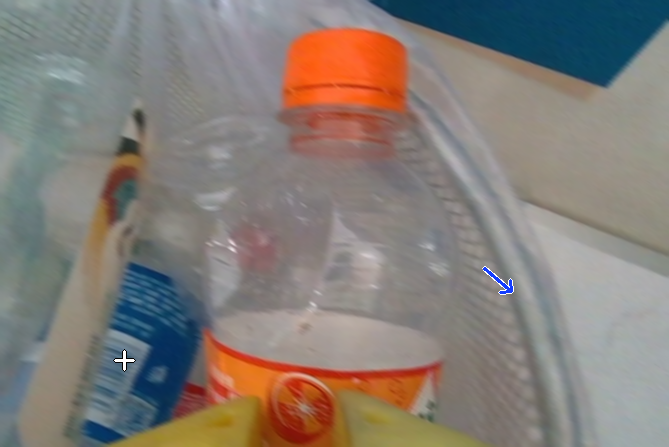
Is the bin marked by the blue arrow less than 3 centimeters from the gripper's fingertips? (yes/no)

no

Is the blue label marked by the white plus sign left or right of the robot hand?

left

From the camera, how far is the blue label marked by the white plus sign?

17 centimeters

